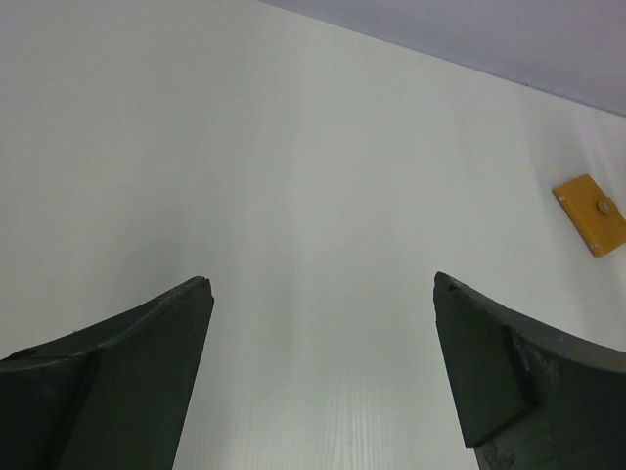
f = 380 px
The range offset of the surface at x=479, y=117 beyond the surface at x=201, y=305 is 39.0cm.
The distance between the camera and the surface at x=533, y=415 comes out to 7.7cm.
The camera depth at the surface at x=392, y=164 is 44.5cm.
Of the surface at x=403, y=267 and the surface at x=261, y=15, nearest the camera position is the surface at x=403, y=267.
The surface at x=306, y=417 is at a depth of 31.4cm.
The surface at x=392, y=164 and the surface at x=201, y=305 sit about 35.1cm from each other.
